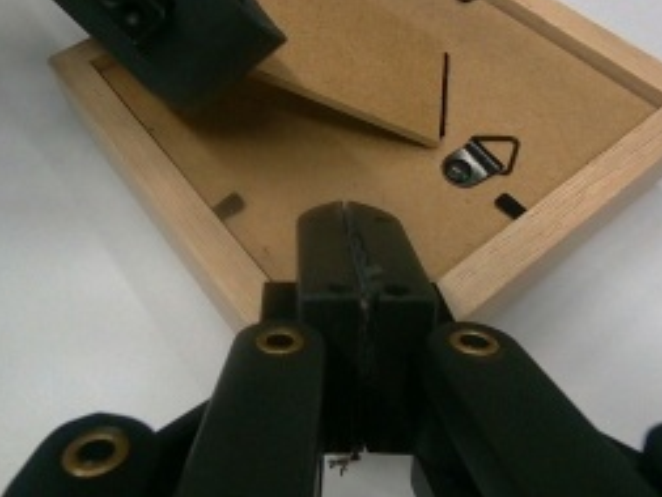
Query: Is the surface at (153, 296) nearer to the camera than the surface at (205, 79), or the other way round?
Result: The surface at (205, 79)
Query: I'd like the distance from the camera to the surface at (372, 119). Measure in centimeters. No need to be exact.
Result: 13 cm
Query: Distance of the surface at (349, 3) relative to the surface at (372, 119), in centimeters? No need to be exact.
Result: 3 cm
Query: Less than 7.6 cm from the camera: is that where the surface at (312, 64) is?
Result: No
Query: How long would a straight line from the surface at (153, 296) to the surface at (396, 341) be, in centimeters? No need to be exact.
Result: 9 cm
